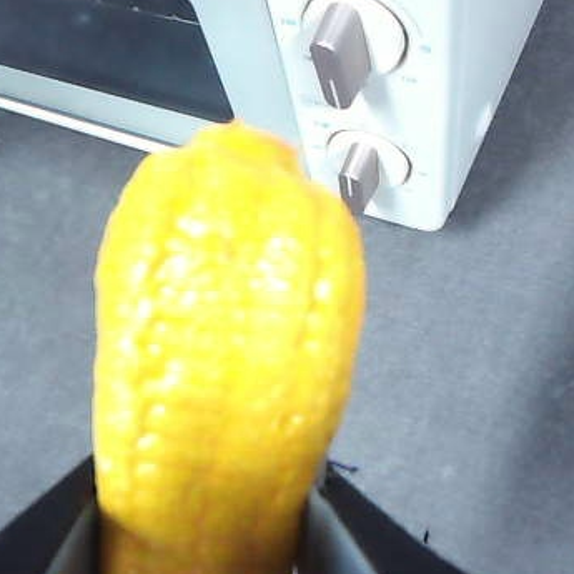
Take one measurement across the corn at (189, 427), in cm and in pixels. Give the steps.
Actual span ~ 3.4 cm
Edges: (92, 423), (333, 435)
Span in pixels = sqrt((333 - 92)**2 + (435 - 423)**2) = 241 px
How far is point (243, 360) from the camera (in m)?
0.095
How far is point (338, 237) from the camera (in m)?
0.100
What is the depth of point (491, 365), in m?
0.353
